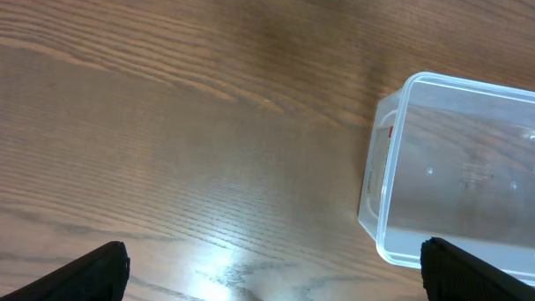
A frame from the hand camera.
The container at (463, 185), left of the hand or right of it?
Right.
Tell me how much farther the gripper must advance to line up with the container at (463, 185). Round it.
About 10 in.
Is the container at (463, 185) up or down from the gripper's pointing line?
Down.
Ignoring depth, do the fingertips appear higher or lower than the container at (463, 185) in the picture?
Lower.
